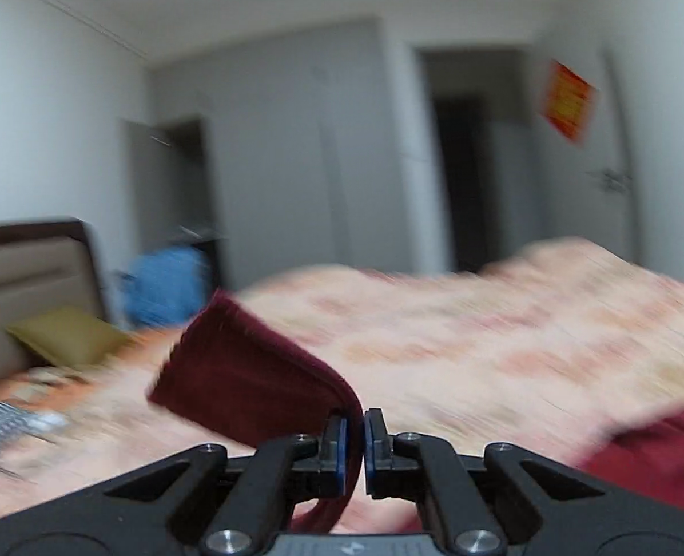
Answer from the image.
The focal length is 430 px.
<question>For this image, determine the depth of the spot at (657, 143).
A. 1.9 meters
B. 5.8 meters
C. 3.3 meters</question>
<answer>A</answer>
<question>What's the distance to the spot at (326, 75) from the camera position?
A. 1.8 meters
B. 1.2 meters
C. 4.1 meters
D. 2.7 meters</question>
<answer>D</answer>
<question>What's the depth of the spot at (442, 302) in this frame?
A. 3.2 meters
B. 1.2 meters
C. 1.9 meters</question>
<answer>B</answer>
<question>Which sits further from the lens, the spot at (118, 70) or the spot at (498, 178)?
A. the spot at (498, 178)
B. the spot at (118, 70)</question>
<answer>A</answer>
<question>The spot at (468, 127) vs the spot at (299, 201): is the first one farther from the camera?
A. No
B. Yes</question>
<answer>B</answer>
<question>Next, the distance between the spot at (326, 75) and the spot at (442, 302).
A. 3.6 meters
B. 2.2 meters
C. 6.0 meters
D. 1.3 meters</question>
<answer>B</answer>
<question>How far would I have to move to get from the spot at (657, 143) to the spot at (468, 127) in a straight line?
A. 0.8 meters
B. 0.5 meters
C. 1.3 meters
D. 2.3 meters</question>
<answer>D</answer>
